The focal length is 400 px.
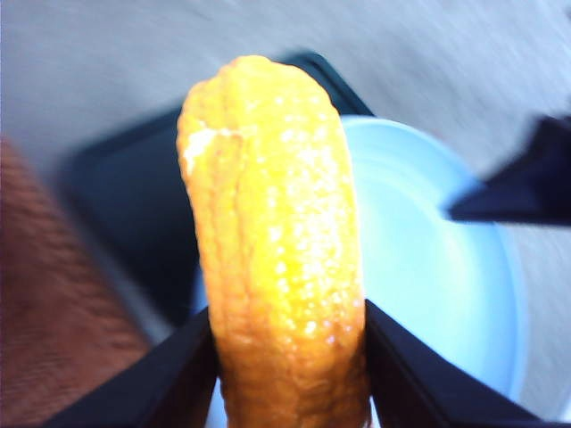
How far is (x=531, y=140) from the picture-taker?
23.6 cm

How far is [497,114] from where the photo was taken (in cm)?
49.3

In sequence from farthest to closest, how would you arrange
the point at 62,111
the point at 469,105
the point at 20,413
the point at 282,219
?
1. the point at 469,105
2. the point at 62,111
3. the point at 20,413
4. the point at 282,219

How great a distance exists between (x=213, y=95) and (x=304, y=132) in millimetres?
26

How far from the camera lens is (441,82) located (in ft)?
1.602

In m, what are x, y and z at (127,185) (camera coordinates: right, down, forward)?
(-0.128, -0.023, 0.316)

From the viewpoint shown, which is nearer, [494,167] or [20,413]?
[20,413]

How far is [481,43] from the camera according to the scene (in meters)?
0.546

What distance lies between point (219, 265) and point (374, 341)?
4.4cm

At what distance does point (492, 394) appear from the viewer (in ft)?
0.244

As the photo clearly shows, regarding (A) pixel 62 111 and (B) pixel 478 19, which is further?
(B) pixel 478 19

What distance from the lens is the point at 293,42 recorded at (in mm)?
443

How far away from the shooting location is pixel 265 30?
0.438 m

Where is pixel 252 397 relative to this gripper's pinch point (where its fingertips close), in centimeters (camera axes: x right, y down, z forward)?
(-1.0, 1.3, -2.9)

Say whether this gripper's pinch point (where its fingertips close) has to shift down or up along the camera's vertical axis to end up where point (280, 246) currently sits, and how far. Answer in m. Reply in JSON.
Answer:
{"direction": "up", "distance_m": 0.023}

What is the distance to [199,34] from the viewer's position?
40.8 centimetres

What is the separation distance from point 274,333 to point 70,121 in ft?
1.026

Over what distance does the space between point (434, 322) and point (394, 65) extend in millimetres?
320

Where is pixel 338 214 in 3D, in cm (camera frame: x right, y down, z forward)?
(1.1, 0.0, 9.5)

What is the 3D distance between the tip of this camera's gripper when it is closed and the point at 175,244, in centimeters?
20.4

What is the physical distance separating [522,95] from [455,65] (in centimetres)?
9.8

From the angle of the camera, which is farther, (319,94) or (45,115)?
(45,115)

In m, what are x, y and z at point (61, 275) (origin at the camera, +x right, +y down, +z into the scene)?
(-0.130, 0.034, 0.229)

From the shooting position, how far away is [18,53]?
1.116ft

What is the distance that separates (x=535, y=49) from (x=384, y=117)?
12.31 inches

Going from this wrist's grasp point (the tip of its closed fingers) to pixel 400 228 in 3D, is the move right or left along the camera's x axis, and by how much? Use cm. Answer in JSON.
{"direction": "right", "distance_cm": 7.3}

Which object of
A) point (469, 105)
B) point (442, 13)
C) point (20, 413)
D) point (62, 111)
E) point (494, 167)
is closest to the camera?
point (20, 413)
